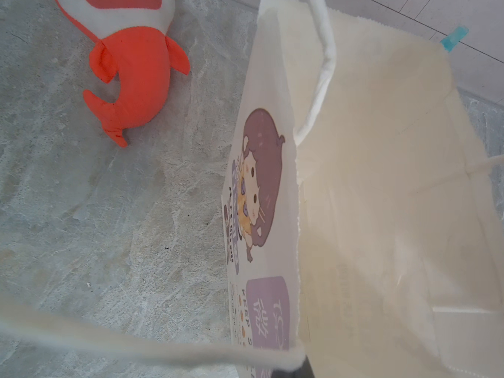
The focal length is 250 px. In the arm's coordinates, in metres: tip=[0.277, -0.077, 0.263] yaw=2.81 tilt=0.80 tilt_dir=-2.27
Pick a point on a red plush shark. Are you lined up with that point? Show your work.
Red plush shark: at (122, 15)
Going straight down, the gripper lands at: (255, 341)
Offset right in the picture ≈ -0.133 m
Offset up in the picture ≈ 0.309 m
Picture right, in the arm's axes = (cos(yaw), sin(yaw)) = (cos(2.81), sin(2.81)) = (-0.946, 0.326)
Picture up, in the arm's axes = (-sin(yaw), cos(yaw)) = (-0.326, -0.946)
Move = offset right · picture right + offset up · picture up = -0.133 · (-0.946, 0.326) + 0.309 · (-0.326, -0.946) = (0.025, -0.336) m
New position = tip + move = (0.277, -0.077) + (0.025, -0.336) = (0.302, -0.413) m
Distance to move = √(0.025² + (-0.336)²) = 0.337 m
Lined up (within 0.02 m)? 0.337 ≥ 0.02, so no
